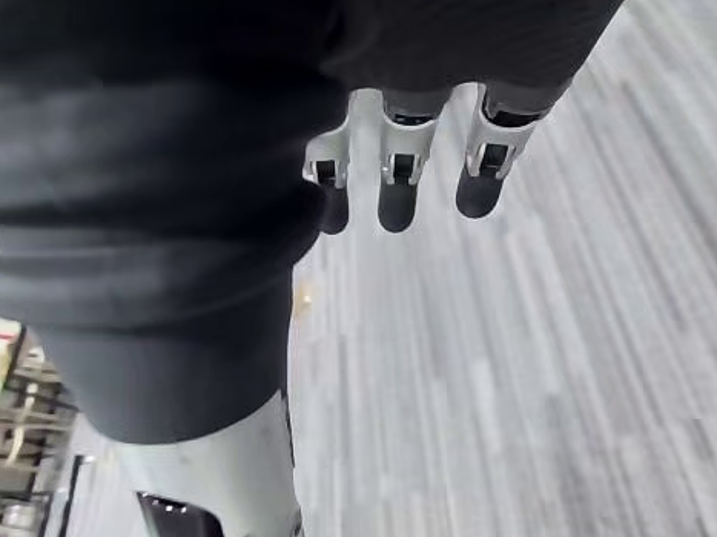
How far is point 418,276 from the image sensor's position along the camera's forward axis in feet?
3.376

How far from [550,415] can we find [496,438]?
0.334 feet

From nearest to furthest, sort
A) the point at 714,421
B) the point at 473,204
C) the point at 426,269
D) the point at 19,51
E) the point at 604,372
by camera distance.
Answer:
the point at 19,51
the point at 473,204
the point at 714,421
the point at 604,372
the point at 426,269

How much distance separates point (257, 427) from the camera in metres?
0.057

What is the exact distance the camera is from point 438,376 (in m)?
0.896

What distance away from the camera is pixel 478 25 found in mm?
77

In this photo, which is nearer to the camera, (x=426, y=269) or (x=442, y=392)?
(x=442, y=392)

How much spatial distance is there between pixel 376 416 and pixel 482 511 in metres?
0.315

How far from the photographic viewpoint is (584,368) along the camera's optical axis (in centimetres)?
68.9

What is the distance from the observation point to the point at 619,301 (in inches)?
27.05

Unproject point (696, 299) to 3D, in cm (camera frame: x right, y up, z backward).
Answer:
(42.7, -4.2, -61.3)

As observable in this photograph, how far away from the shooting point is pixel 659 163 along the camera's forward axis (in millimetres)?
720

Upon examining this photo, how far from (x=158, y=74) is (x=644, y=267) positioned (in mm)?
762

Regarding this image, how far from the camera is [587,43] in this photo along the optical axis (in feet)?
0.310

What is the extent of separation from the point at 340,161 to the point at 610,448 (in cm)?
64.2

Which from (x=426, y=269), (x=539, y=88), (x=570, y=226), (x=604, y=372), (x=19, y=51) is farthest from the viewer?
(x=426, y=269)

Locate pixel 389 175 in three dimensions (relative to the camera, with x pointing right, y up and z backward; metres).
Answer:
(0.011, 0.034, -0.178)

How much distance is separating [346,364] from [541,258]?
0.526 metres

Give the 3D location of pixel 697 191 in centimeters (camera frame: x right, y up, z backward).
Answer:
(45.4, 10.2, -66.4)

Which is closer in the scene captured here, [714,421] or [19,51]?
[19,51]

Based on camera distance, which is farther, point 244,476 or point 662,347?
point 662,347

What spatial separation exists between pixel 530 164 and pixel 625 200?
0.663 feet

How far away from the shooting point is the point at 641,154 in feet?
2.453
